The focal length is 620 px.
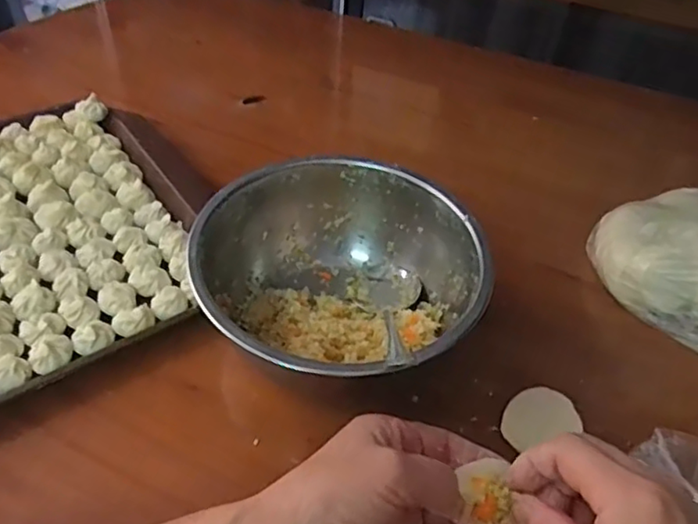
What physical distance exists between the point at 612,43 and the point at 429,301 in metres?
0.568

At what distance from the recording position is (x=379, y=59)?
0.968 m

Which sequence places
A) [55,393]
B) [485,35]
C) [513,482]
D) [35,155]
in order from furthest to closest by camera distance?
[485,35]
[35,155]
[55,393]
[513,482]

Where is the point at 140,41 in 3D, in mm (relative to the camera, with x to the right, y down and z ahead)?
(-323, -342, 960)

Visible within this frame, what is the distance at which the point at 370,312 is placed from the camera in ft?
1.468

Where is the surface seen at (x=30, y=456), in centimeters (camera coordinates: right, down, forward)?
(-19.4, 11.8, 37.6)

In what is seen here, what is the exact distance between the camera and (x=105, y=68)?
48.08 inches

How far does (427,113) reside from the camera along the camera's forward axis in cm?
102.3

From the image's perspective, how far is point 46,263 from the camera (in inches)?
17.78

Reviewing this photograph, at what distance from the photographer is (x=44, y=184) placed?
503mm

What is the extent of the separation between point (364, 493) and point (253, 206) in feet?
0.765

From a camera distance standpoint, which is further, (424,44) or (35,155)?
(424,44)

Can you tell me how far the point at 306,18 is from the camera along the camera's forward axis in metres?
0.921

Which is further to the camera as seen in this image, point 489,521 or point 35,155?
point 35,155

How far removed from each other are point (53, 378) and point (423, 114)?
0.775 meters

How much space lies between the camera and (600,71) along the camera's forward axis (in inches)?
33.92

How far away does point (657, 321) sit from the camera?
47.3 cm

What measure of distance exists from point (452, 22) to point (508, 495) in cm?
74.6

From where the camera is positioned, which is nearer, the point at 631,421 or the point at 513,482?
the point at 513,482

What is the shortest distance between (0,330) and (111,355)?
0.247 feet

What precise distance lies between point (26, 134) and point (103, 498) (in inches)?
13.91

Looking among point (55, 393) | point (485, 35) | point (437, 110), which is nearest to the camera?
point (55, 393)

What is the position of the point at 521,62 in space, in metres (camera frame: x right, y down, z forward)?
(0.251, -0.290, 0.911)
